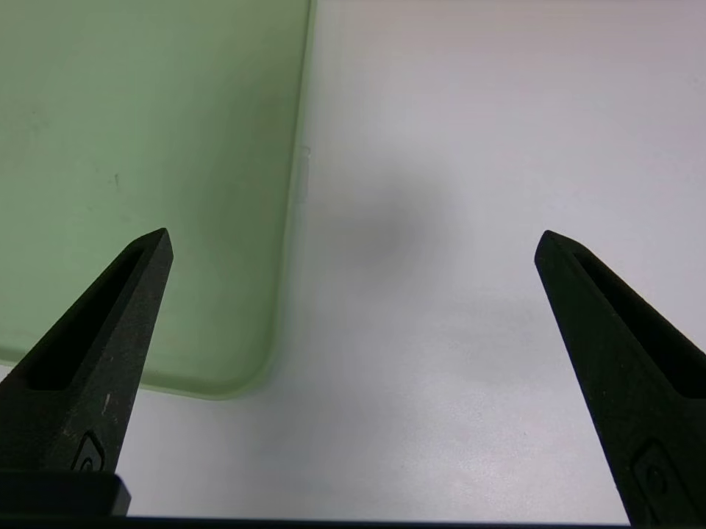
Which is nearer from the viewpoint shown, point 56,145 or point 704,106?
point 704,106

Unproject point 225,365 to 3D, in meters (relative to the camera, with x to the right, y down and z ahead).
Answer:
(-0.070, 0.056, 0.256)

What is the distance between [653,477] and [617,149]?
21.3 centimetres

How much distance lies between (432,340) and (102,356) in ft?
0.643

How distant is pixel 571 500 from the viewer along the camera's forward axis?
0.243 meters

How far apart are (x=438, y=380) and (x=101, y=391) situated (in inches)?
7.82

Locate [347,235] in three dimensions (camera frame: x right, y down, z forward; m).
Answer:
(-0.004, -0.016, 0.258)

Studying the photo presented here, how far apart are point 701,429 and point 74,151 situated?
1.002 feet

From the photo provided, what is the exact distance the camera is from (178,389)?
0.844 feet

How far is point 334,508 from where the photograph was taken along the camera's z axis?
0.250 metres

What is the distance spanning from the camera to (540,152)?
253 mm

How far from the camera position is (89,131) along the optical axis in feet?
0.882

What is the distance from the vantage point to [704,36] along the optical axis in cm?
25.2

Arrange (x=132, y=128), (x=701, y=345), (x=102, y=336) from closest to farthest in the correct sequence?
(x=102, y=336)
(x=701, y=345)
(x=132, y=128)

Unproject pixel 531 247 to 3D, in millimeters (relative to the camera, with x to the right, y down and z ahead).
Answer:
(90, -9, 251)

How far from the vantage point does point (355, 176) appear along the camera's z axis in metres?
0.259

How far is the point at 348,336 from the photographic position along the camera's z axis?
255 mm

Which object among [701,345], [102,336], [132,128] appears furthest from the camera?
[132,128]

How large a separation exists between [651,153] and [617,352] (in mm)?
203

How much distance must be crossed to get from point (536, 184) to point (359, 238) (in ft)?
0.310

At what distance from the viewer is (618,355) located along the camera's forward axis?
88mm

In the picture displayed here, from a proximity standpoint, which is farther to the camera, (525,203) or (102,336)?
(525,203)

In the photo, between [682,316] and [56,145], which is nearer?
[682,316]
